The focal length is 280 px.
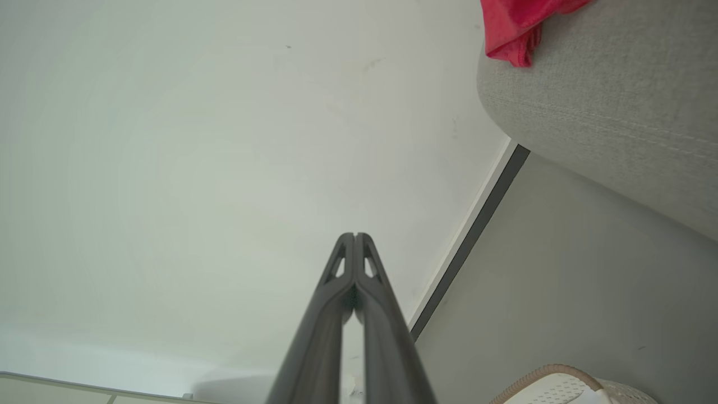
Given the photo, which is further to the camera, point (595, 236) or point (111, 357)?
point (111, 357)

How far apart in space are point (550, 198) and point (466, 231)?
21.7 centimetres

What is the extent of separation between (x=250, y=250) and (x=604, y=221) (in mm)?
773

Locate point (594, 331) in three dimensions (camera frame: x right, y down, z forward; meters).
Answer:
(0.396, 0.179, 0.440)

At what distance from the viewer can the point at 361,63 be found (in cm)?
54.1

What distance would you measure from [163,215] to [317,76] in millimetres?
493

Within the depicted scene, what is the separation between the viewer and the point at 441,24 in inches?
20.37

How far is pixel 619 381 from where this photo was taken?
0.387 meters

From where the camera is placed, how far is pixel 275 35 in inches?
19.93

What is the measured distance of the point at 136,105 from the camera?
21.22 inches

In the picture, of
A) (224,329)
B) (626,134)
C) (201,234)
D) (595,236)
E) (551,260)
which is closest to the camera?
(626,134)

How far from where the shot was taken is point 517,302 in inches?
23.78

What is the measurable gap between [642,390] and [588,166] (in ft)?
1.195

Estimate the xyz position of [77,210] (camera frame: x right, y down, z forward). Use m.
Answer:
(-0.668, -0.032, 0.630)

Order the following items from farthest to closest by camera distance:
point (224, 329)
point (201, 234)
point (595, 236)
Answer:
point (224, 329) > point (201, 234) > point (595, 236)

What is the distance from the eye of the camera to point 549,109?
238 mm

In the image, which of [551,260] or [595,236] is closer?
[595,236]

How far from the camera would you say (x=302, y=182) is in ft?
2.148

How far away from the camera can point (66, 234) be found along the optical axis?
2.150ft

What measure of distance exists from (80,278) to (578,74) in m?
1.096

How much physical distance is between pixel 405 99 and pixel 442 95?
82mm

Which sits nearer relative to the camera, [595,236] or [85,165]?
[595,236]

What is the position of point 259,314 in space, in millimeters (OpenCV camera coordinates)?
(-304, 282, 855)
